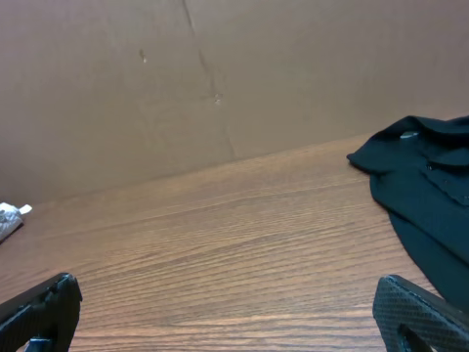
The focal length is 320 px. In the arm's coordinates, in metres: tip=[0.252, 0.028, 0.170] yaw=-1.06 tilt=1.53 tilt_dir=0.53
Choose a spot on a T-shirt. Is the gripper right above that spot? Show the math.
T-shirt: at (454, 169)
Going straight down, the gripper lands: below the image
Error right in the image ~ 0.237 m
Error up in the image ~ 0.275 m
Image right, in the arm's axes = (cos(yaw), sin(yaw)) = (cos(-1.06), sin(-1.06)) = (0.489, -0.872)
Image up, in the arm's axes = (-sin(yaw), cos(yaw)) = (0.872, 0.489)
Move = error right * image right + error up * image up = 0.237 * (0.489, -0.872) + 0.275 * (0.872, 0.489) = (0.356, -0.072) m
Target = tip + move = (0.252, 0.028) + (0.356, -0.072) = (0.608, -0.044) m
Distance to move = sqrt(0.356**2 + (-0.072)**2) = 0.363 m
Lined up (within 0.02 m)? 0.363 >= 0.02, so no
